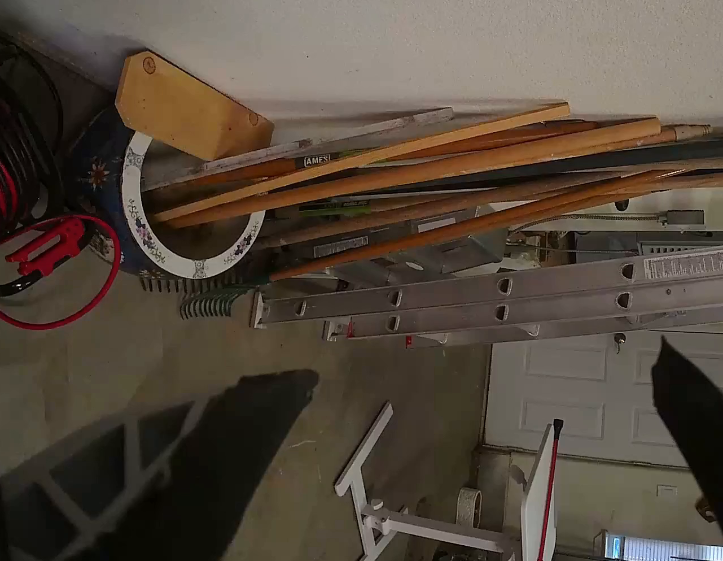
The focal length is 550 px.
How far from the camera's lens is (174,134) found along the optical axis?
42.50 inches

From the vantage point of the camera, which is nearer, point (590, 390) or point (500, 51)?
point (500, 51)

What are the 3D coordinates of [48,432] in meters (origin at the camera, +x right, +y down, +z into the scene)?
(-0.681, 0.327, 1.229)

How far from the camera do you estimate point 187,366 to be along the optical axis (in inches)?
62.92

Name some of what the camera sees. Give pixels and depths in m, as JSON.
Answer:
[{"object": "ladder", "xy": [702, 275], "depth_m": 1.136}]

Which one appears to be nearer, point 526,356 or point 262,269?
point 262,269

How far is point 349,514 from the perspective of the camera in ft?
8.372

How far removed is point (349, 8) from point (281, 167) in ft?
1.409

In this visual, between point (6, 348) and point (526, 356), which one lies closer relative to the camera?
point (6, 348)

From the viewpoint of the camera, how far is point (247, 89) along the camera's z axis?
3.706 ft

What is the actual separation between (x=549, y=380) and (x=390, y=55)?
12.064 feet

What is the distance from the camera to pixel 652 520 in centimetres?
377.0

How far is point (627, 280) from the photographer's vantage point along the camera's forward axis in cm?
124.2

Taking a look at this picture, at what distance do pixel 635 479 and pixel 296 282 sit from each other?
3400 millimetres

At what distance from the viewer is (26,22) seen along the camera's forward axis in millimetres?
990

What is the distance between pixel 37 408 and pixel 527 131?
116.6cm

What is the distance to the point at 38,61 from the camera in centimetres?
113.1

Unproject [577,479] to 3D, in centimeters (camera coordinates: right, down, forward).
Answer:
(160.6, 155.5, 401.7)
